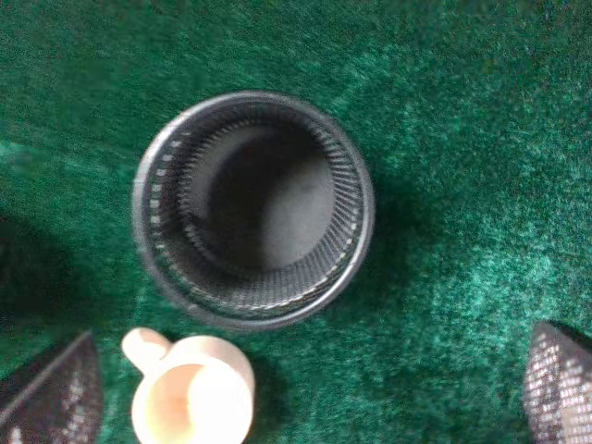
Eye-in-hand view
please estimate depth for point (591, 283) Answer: around 31.6 cm
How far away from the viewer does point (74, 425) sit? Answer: around 10.2 cm
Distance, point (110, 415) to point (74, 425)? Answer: around 23.0 cm
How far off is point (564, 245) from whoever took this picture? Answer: around 31.3 cm
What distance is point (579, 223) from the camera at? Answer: around 31.3 cm
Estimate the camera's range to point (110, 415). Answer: around 31.2 cm
